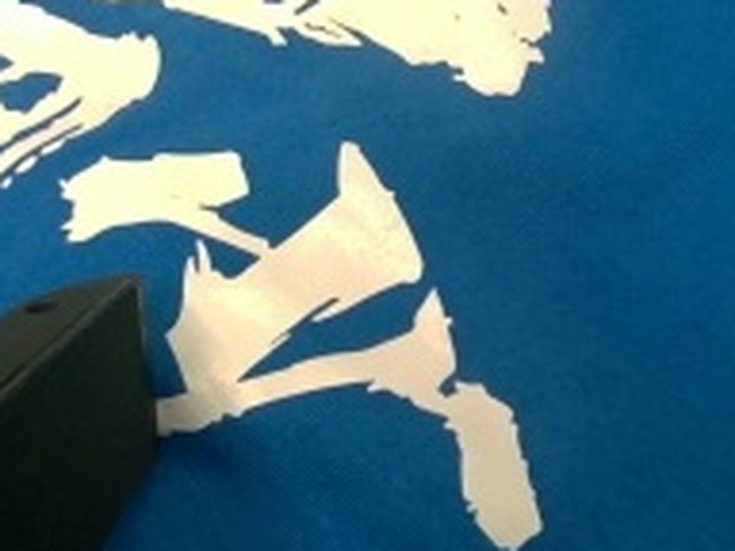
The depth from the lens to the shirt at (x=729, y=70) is 11.0 centimeters.
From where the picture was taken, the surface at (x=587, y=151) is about 10.8 centimeters away.
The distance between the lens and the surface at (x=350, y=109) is 11.4 centimeters.
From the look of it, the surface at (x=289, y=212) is 10.7 centimeters from the camera.
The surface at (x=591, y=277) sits 10.1 centimeters from the camera.
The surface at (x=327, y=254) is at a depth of 10.4 centimeters.
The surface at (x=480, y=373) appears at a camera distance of 9.7 centimeters.
